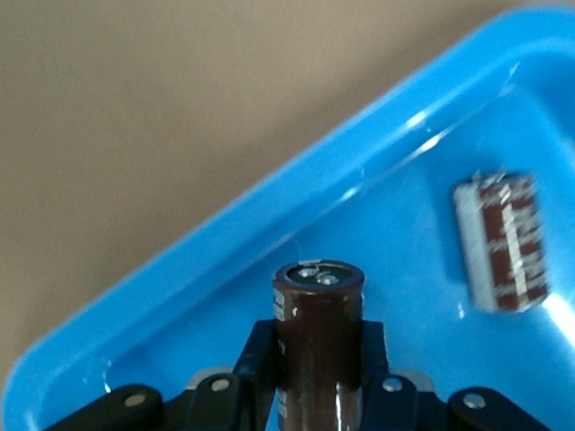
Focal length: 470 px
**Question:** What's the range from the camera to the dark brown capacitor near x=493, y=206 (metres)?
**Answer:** ~0.161 metres

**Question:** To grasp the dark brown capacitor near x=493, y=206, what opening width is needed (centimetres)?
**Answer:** ~2.6 centimetres

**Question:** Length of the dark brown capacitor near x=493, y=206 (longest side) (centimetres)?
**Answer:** ~4.8 centimetres

